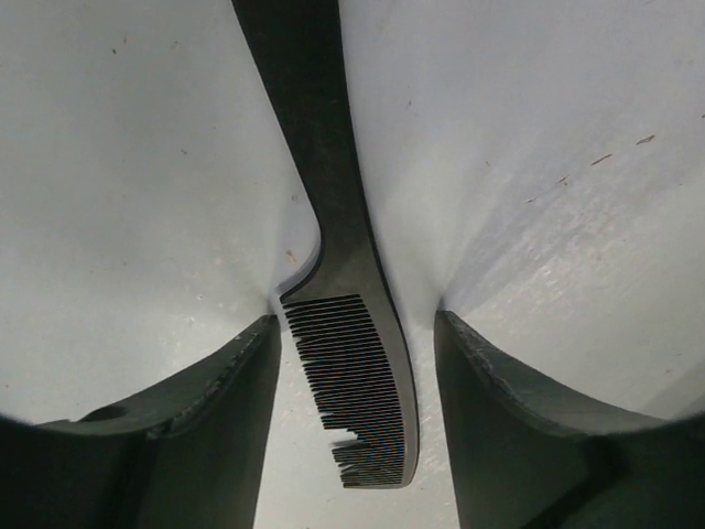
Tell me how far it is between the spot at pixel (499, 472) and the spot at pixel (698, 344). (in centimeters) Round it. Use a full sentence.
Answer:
Measured in 3D, the distance from the spot at pixel (499, 472) to the spot at pixel (698, 344) is 12 cm.
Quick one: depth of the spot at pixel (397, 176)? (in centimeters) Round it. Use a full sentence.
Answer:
From where the picture was taken, the spot at pixel (397, 176) is about 12 cm away.
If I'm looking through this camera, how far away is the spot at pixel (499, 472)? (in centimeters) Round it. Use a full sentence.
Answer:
From the lens, the spot at pixel (499, 472) is about 8 cm away.
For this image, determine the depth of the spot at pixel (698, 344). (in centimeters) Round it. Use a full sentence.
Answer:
The spot at pixel (698, 344) has a depth from the camera of 16 cm.
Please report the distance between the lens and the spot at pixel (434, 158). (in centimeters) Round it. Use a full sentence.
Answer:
The spot at pixel (434, 158) sits 12 cm from the camera.
